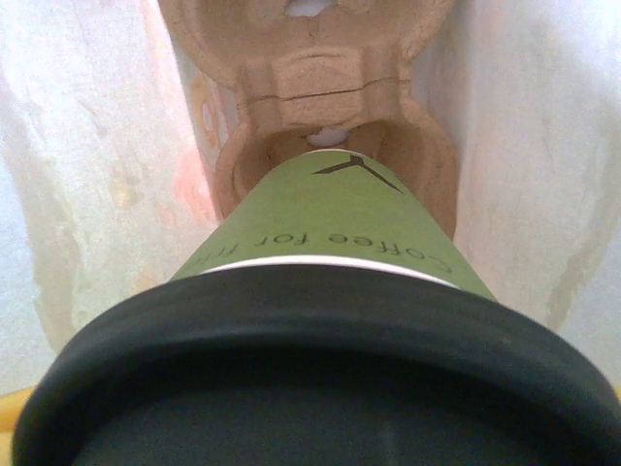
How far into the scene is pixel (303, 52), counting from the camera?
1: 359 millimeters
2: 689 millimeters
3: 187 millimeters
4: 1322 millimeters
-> 3
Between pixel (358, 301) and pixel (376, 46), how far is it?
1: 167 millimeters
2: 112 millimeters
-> 1
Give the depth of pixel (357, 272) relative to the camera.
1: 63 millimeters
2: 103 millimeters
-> 1
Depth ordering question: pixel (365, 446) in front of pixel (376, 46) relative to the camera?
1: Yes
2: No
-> 1
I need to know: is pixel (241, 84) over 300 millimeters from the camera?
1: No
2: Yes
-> 1
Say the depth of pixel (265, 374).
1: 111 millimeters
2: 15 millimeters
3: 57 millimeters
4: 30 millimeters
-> 3
